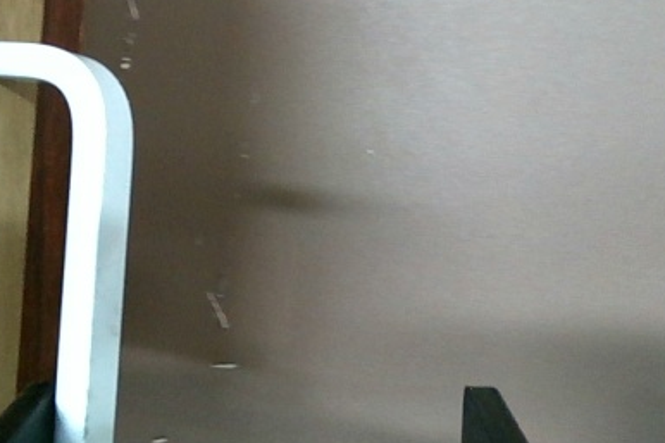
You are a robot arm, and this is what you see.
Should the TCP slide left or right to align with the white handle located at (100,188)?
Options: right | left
left
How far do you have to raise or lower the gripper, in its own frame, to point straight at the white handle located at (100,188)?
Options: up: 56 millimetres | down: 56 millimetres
up: 56 millimetres
